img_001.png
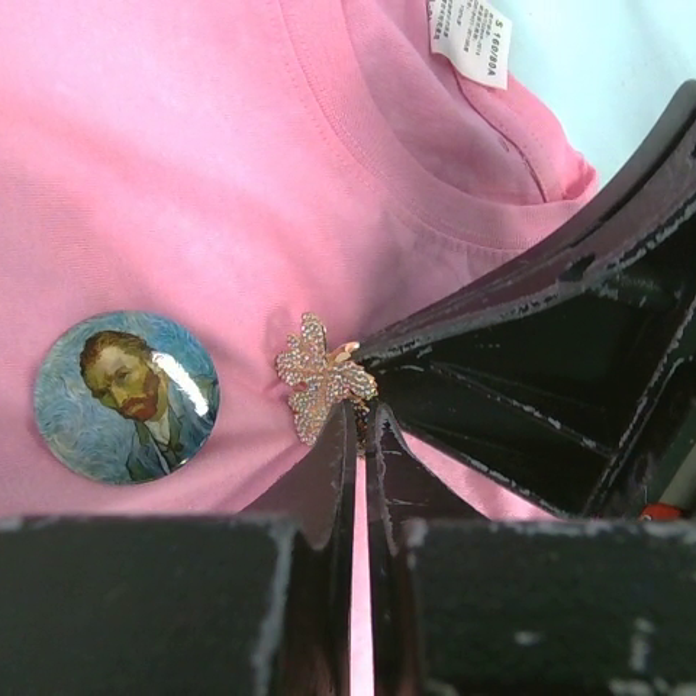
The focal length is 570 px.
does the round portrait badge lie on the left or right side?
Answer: left
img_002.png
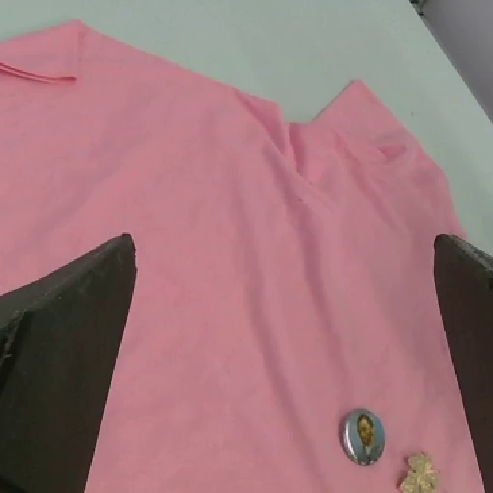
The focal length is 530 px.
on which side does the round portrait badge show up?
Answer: right
